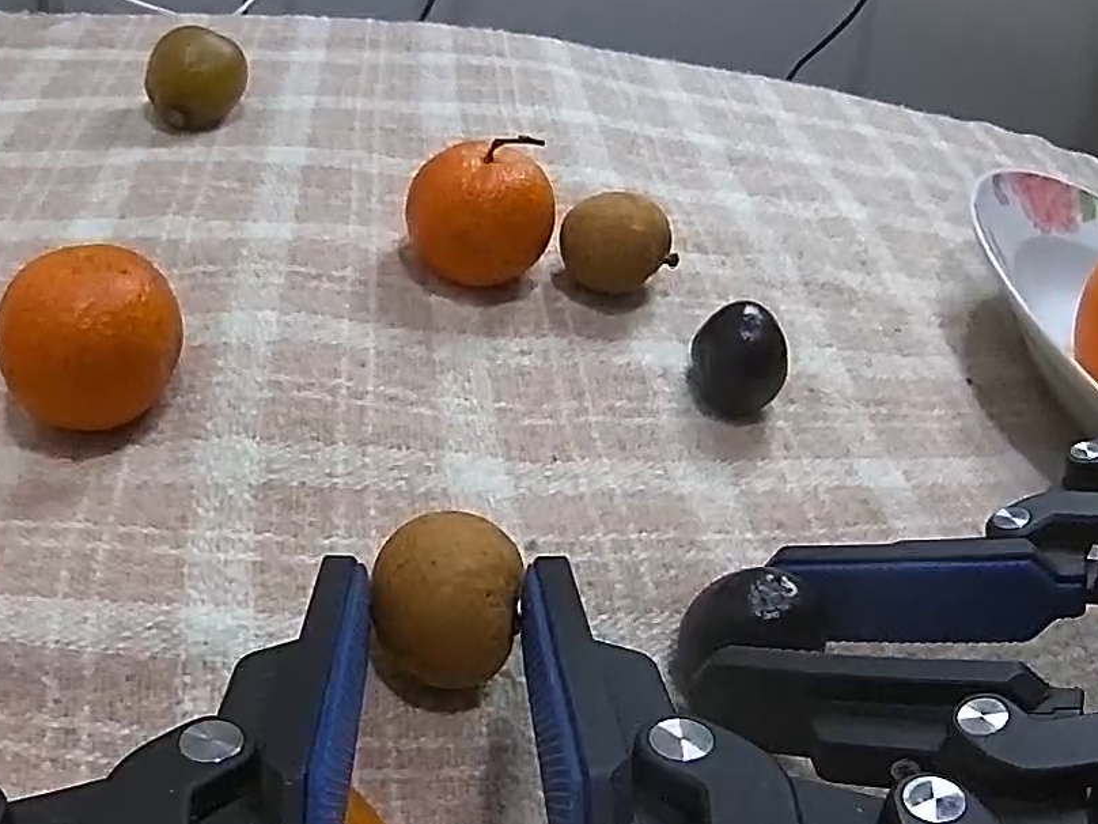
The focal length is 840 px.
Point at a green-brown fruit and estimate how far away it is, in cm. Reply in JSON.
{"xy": [193, 74], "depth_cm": 23.6}
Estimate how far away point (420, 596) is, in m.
0.118
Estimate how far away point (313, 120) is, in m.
0.257
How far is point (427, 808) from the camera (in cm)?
11.2
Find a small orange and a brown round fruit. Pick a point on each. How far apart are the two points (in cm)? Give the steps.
Small orange: pixel (89, 325), depth ≈ 14.3 cm
Brown round fruit: pixel (450, 570), depth ≈ 11.9 cm
Gap across the image ≈ 7.5 cm
Depth gap = 14.3 − 11.9 = 2.4 cm
Straight-line distance = √(gap across the image² + depth gap²) = √(7.5² + 2.4²) = 7.9 cm
